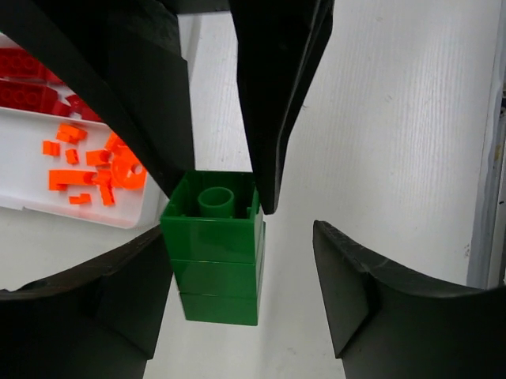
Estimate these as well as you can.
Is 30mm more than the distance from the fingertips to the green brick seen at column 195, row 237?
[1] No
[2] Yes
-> 1
